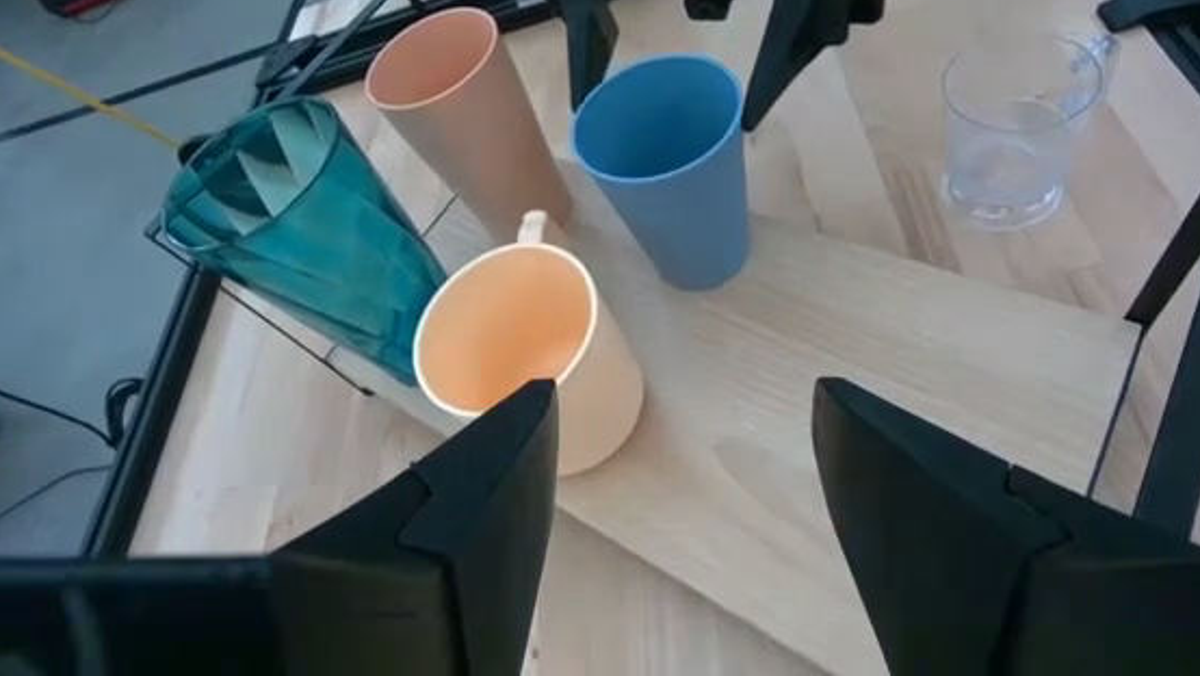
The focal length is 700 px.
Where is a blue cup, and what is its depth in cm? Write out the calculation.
Location: (655, 126)
Endpoints: (654, 58), (665, 280)
Size in pixels = √((665 − 654)² + (280 − 58)²) = 222 px
Real size ≈ 11.2 cm
Depth = focal length × real size ÷ size in pixels = 700 × 11.2 ÷ 222 = 35.3 cm
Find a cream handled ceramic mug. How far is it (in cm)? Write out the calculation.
Location: (516, 328)
Endpoints: (459, 270), (608, 453)
Size in pixels = √((608 − 459)² + (453 − 270)²) = 236 px
Real size ≈ 10.9 cm
Depth = focal length × real size ÷ size in pixels = 700 × 10.9 ÷ 236 = 32.3 cm
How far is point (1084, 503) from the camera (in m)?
0.067
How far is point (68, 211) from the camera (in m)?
2.377
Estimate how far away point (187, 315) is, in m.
0.561
